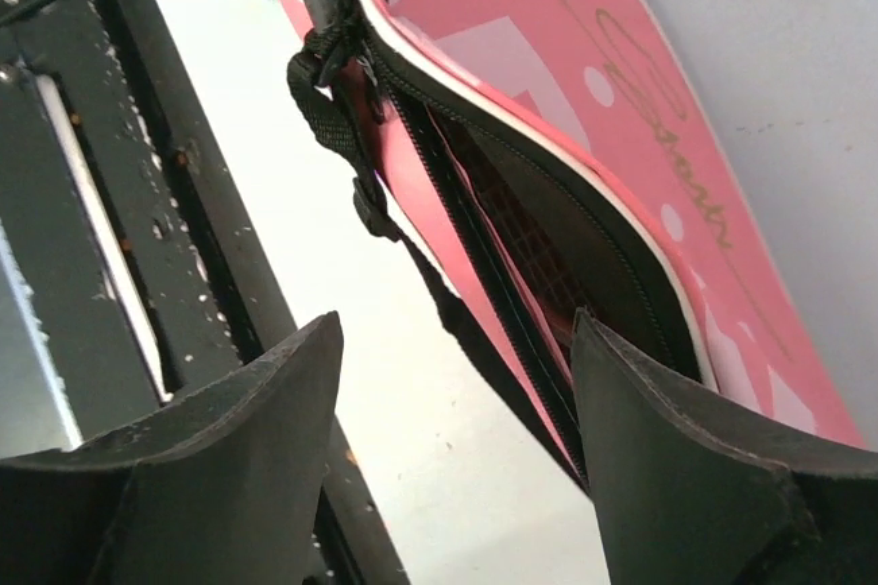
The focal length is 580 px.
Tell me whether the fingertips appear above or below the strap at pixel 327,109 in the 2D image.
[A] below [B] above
[A]
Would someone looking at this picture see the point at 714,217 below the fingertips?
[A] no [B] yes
[A]
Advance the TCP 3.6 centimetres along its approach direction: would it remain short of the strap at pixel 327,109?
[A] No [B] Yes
[B]
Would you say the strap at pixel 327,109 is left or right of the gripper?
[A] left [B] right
[A]
